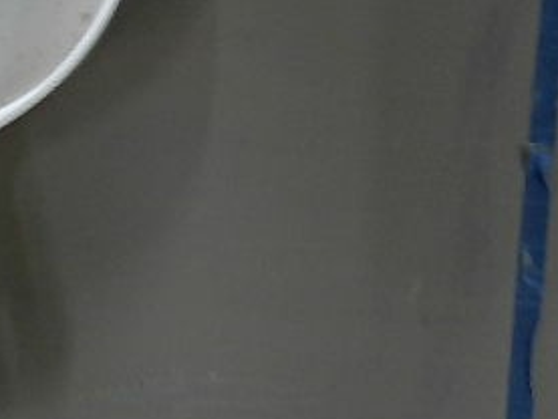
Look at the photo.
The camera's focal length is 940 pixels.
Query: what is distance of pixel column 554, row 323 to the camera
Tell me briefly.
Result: Around 35.3 centimeters.
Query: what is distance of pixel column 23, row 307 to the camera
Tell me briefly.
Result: Around 33.7 centimeters.
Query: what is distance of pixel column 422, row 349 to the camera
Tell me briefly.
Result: Around 35.0 centimeters.
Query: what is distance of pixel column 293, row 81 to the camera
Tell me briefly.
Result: Around 34.2 centimeters.
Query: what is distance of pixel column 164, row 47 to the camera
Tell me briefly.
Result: Around 33.8 centimeters.
